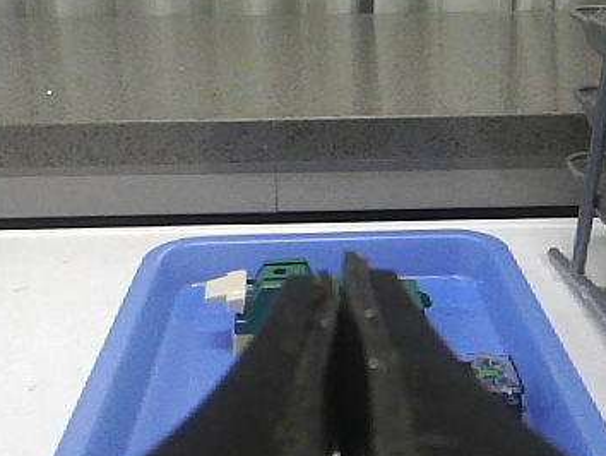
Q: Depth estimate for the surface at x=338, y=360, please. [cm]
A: 11.2
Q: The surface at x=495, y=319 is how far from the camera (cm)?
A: 56.2
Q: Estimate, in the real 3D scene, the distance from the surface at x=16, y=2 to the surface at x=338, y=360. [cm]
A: 133.6
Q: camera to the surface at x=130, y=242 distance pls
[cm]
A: 71.0
